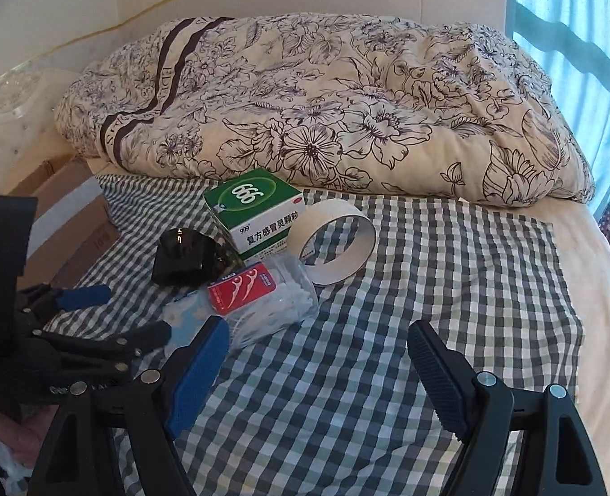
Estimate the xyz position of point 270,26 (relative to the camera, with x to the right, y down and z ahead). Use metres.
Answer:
(-0.104, -0.610, 0.582)

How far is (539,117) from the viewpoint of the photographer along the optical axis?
0.259 meters

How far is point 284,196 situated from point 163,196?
30.7 cm

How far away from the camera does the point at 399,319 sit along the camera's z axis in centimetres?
23.1

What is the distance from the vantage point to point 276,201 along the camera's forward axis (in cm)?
24.2

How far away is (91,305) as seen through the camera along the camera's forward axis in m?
0.192

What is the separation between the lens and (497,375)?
0.549 feet

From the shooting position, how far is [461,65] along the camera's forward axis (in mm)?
343

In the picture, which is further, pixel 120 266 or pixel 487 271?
pixel 120 266

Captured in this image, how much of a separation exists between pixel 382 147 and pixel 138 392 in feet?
1.179

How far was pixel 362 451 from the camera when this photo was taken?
154 millimetres

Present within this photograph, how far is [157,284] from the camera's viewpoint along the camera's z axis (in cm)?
29.1

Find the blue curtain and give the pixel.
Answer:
(598, 57)

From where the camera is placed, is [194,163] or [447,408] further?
[194,163]

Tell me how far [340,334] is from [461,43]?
55.4cm

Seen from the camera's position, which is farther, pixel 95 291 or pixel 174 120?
pixel 174 120

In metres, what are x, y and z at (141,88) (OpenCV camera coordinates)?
(-0.536, -0.512, 0.674)

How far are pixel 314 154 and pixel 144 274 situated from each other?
0.272 metres
